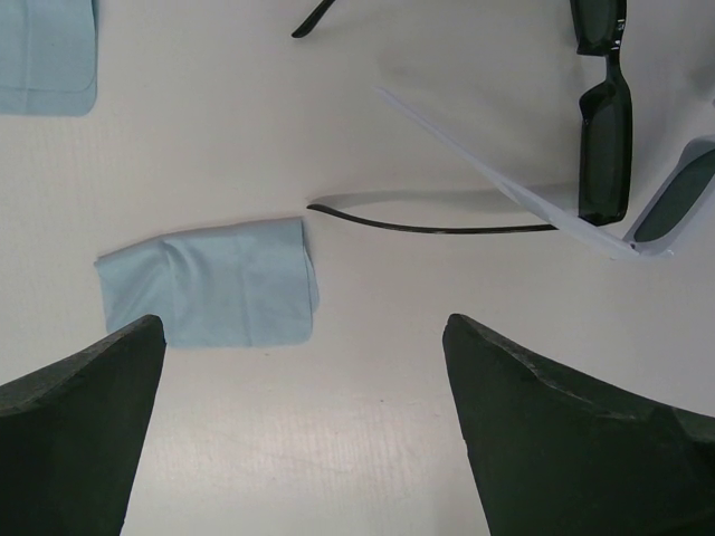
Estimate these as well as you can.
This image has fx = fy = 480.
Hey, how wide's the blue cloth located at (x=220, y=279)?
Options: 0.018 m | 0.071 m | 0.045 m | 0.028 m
0.071 m
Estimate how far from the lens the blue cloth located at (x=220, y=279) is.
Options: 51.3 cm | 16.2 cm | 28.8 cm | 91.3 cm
28.8 cm
